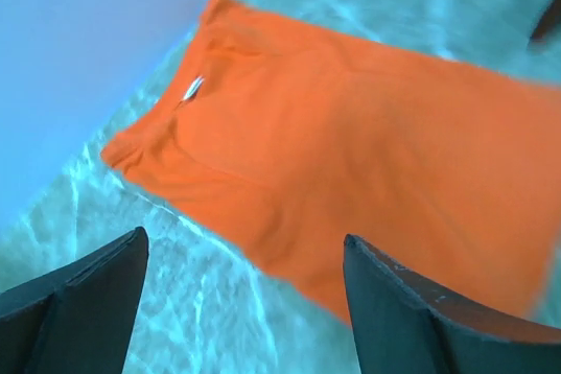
The gripper needs to line up with the cloth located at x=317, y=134; what side-to-side move does that take?
A) right: 0.056 m
B) left: 0.056 m
Answer:
A
How far must the jaws travel forward to reach the level of the cloth?
A) 0.384 m
B) 0.205 m
Answer:
B
